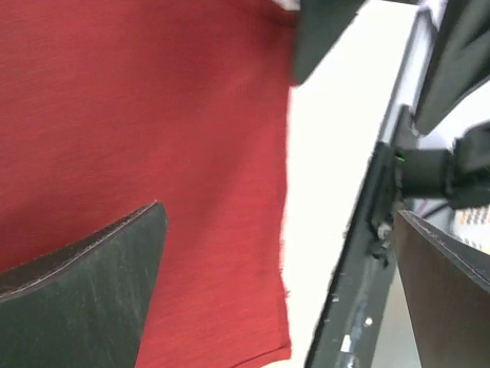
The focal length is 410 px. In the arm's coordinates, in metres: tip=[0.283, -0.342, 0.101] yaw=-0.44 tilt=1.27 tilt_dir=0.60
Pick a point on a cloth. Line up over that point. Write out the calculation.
Cloth: at (121, 65)
Spot straight below the gripper: (134, 217)
Offset right in the image ~ -0.012 m
Offset up in the image ~ 0.068 m
Image right, in the arm's axes = (cos(yaw), sin(yaw)) = (cos(-0.44), sin(-0.44)) = (0.905, -0.426)
Image up, in the arm's axes = (-sin(yaw), cos(yaw)) = (0.426, 0.905)
Move = offset right * image right + offset up * image up = -0.012 * (0.905, -0.426) + 0.068 * (0.426, 0.905) = (0.018, 0.067) m
New position = tip + move = (0.283, -0.342) + (0.018, 0.067) = (0.301, -0.275) m
Length of the move = sqrt(0.018**2 + 0.067**2) = 0.069 m
Lined up before the move (within 0.02 m)? 0.069 >= 0.02, so no
